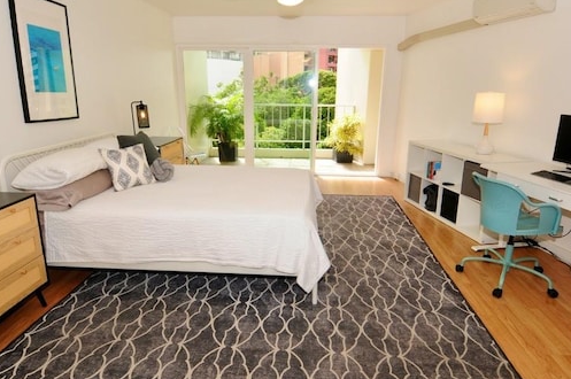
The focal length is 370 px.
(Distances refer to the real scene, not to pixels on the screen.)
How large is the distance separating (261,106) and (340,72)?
2.60 m

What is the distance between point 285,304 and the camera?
265 centimetres

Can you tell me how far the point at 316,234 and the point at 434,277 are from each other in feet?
3.92

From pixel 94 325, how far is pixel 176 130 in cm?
429

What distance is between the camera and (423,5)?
16.5 feet

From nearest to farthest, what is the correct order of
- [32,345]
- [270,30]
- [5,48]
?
[32,345], [5,48], [270,30]

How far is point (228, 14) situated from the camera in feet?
19.1

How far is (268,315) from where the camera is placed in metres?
2.53

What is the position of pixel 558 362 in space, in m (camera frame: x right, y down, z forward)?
(1.56, 0.99, 2.09)

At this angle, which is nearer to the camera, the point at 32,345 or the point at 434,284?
the point at 32,345

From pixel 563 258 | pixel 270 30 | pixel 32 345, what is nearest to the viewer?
pixel 32 345

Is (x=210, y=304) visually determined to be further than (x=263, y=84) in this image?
No

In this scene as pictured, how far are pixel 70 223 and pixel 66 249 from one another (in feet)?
0.70

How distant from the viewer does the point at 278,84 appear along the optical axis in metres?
6.31

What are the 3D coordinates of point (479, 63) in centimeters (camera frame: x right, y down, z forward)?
(225, -146, 423)

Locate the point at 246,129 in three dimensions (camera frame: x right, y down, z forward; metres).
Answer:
(-0.69, -1.08, 6.50)

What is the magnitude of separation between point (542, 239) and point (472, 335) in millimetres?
1837

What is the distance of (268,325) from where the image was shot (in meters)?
2.42

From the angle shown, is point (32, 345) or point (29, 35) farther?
point (29, 35)

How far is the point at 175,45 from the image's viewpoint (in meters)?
6.15

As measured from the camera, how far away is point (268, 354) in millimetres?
2151

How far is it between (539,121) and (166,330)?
12.2 ft

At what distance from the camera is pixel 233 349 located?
7.17 feet
